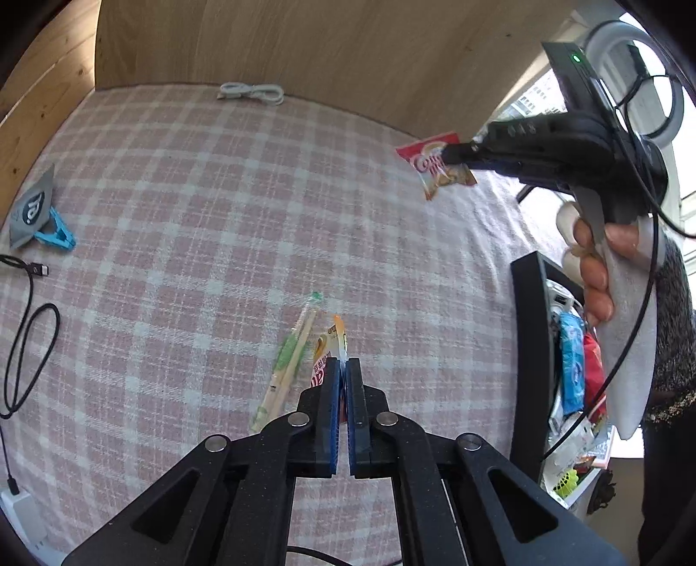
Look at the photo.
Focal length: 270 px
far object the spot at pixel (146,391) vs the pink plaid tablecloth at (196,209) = The pink plaid tablecloth at (196,209)
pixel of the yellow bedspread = Not found
